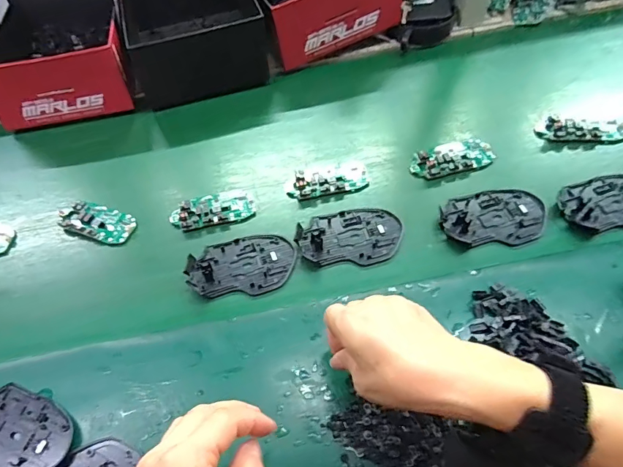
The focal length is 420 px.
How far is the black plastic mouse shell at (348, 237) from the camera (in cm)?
45.8
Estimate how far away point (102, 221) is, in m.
0.490
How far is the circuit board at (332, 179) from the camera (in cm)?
50.1
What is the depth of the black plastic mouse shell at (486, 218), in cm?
45.5
